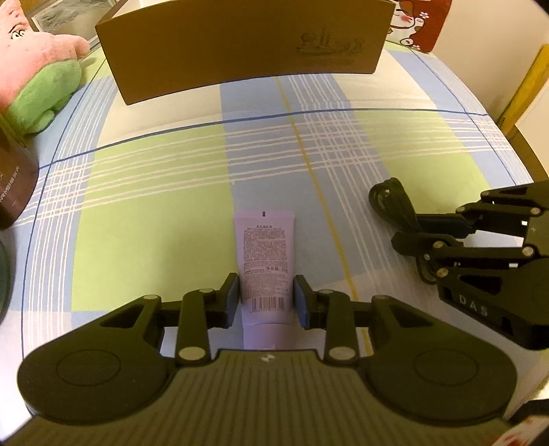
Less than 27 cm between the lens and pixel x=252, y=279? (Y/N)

Y.

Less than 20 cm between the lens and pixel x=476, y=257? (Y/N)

Y.

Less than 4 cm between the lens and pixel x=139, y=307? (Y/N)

N.

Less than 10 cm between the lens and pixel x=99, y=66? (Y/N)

N.

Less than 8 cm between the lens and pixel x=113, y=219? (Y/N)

N.

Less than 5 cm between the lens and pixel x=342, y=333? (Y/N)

N.

